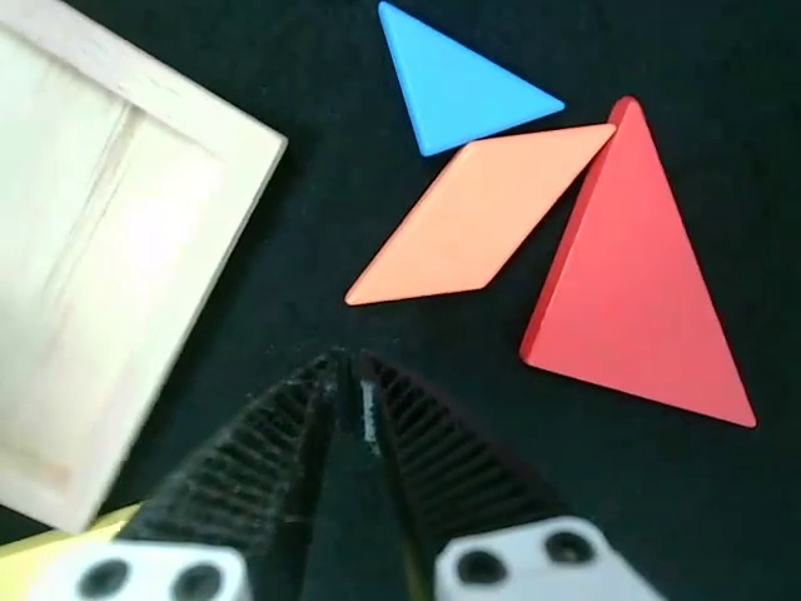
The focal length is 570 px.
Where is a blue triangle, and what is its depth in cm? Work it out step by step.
Pixel: (458, 89)
Opposite edges: (419, 148), (474, 51)
Apparent size = sqrt((474 - 419)^2 + (148 - 51)^2) = 112 px
Physical size ≈ 2.6 cm
Depth = focal length * physical size / apparent size = 570 * 2.6 / 112 = 13.2 cm
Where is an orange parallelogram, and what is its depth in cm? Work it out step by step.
Pixel: (483, 212)
Opposite edges: (437, 178), (518, 246)
Apparent size = sqrt((518 - 437)^2 + (246 - 178)^2) = 106 px
Physical size ≈ 2.7 cm
Depth = focal length * physical size / apparent size = 570 * 2.7 / 106 = 14.5 cm
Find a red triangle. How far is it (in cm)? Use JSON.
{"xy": [631, 274], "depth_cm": 14.9}
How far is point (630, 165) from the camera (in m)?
0.14
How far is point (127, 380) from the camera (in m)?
0.15
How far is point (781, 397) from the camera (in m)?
0.16
